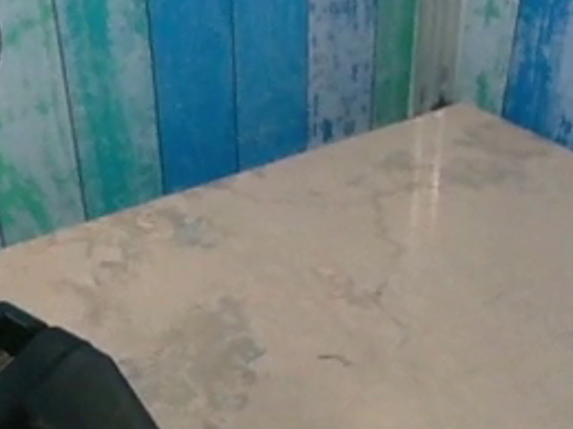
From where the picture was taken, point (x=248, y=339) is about 0.584 m away.
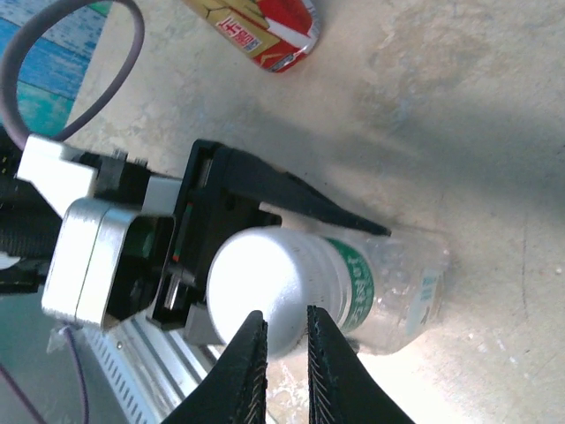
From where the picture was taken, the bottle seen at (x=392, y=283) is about 0.147 m away.
